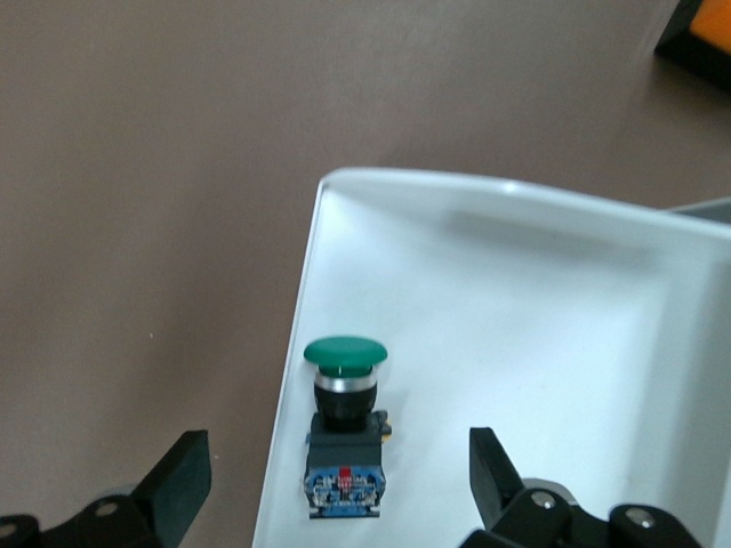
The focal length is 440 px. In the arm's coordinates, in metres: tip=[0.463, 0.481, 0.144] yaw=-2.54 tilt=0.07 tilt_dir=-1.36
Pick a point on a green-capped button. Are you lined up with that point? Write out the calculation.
Green-capped button: at (340, 356)
Going straight down, the gripper lands at: (341, 410)
Offset right in the picture ~ -0.001 m
Offset up in the picture ~ 0.024 m
Picture right, in the arm's axes = (cos(yaw), sin(yaw)) = (cos(-2.54), sin(-2.54)) = (-0.824, -0.566)
Picture up, in the arm's axes = (-sin(yaw), cos(yaw)) = (0.566, -0.824)
Move = offset right * picture right + offset up * picture up = -0.001 * (-0.824, -0.566) + 0.024 * (0.566, -0.824) = (0.014, -0.019) m
New position = tip + move = (0.463, 0.481) + (0.014, -0.019) = (0.477, 0.462) m
Length of the move = sqrt(0.014**2 + (-0.019)**2) = 0.024 m
Lined up (within 0.02 m)? 0.024 >= 0.02, so no
